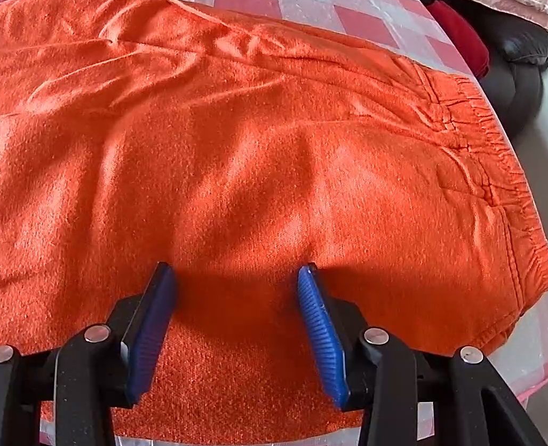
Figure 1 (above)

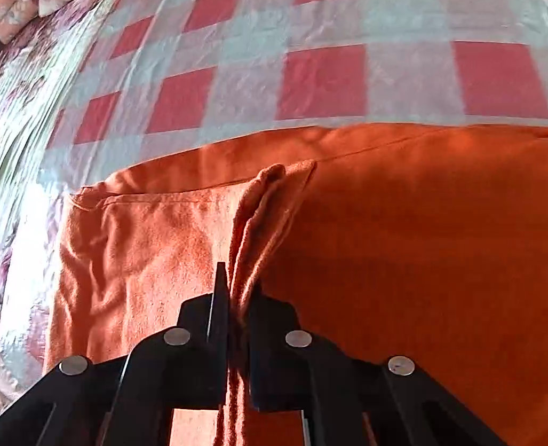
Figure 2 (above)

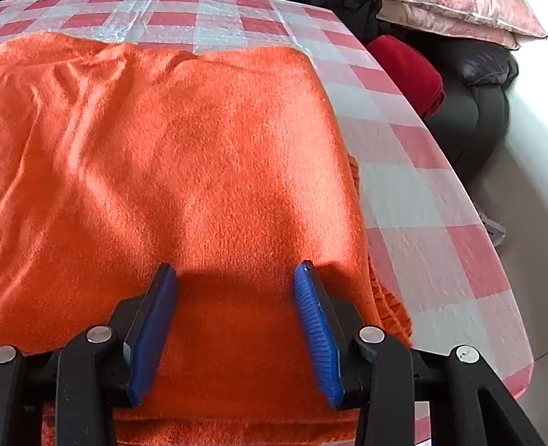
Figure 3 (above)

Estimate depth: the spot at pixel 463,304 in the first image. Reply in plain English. Depth: 12.6 cm.
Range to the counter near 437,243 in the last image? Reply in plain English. Somewhere near 19.5 cm.
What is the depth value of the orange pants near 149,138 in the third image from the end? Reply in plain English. That's 13.2 cm.
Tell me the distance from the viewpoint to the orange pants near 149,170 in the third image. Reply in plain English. I'd say 14.3 cm.
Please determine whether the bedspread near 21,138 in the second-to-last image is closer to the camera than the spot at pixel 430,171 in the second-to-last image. no
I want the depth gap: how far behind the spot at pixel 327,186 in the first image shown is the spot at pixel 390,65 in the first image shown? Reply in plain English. By about 4.3 cm.
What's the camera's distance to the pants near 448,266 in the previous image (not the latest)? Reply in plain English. The camera is 12.3 cm from the pants near 448,266 in the previous image (not the latest).
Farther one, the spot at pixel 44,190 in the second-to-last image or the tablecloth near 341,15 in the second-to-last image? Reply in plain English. The spot at pixel 44,190 in the second-to-last image is the more distant one.
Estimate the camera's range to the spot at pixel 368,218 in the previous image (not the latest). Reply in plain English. I'd estimate 13.6 cm.
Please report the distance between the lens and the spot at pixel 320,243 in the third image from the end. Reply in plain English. I'd estimate 12.5 cm.
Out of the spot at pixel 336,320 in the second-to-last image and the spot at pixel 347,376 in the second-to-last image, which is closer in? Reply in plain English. The spot at pixel 347,376 in the second-to-last image sits closer.
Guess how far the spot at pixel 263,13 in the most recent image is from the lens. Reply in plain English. About 39.5 cm.
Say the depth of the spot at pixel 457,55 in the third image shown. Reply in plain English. Depth: 72.6 cm.
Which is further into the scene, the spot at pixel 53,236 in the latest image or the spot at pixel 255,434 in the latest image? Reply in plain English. I'd go with the spot at pixel 53,236 in the latest image.
